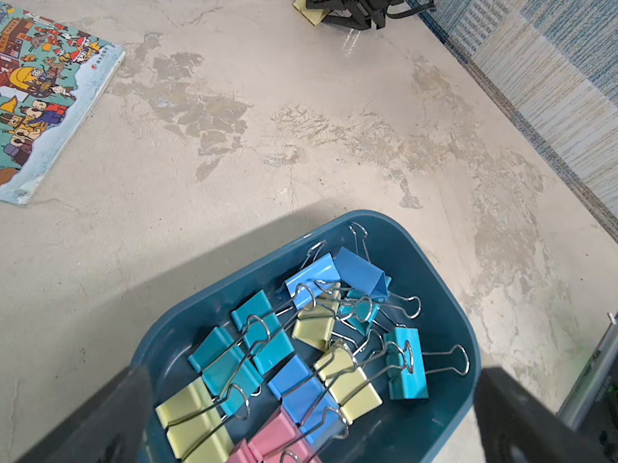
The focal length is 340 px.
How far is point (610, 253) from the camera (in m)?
0.512
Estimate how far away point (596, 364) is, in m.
0.393
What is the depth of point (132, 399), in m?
0.084
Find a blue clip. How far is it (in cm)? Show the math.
Pixel: (269, 355)
Edge pixels: (245, 341), (279, 323)
Size in the image = √((279 − 245)² + (341 − 323)²) = 38 px
Real size ≈ 2.9 cm
Distance from the camera = focal length × real size ÷ size in the image = 340 × 2.9 ÷ 38 = 25.9 cm
